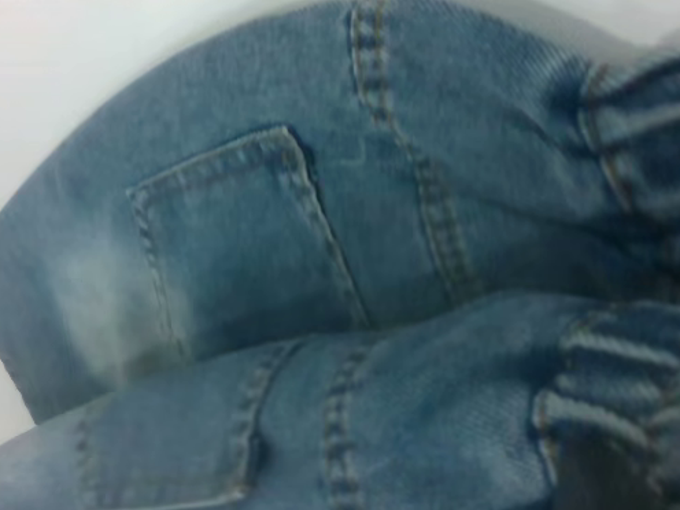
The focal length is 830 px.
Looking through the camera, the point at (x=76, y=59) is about 301 millimeters away.
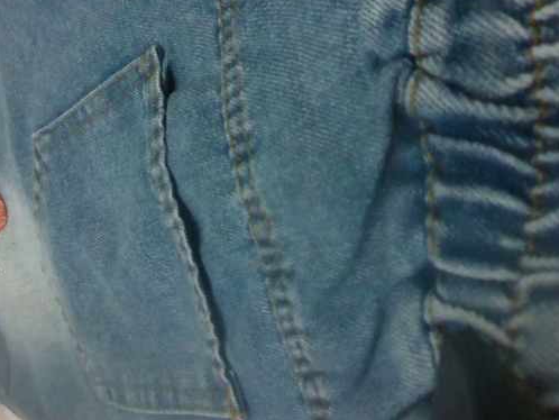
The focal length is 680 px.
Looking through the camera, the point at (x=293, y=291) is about 179 millimeters away.
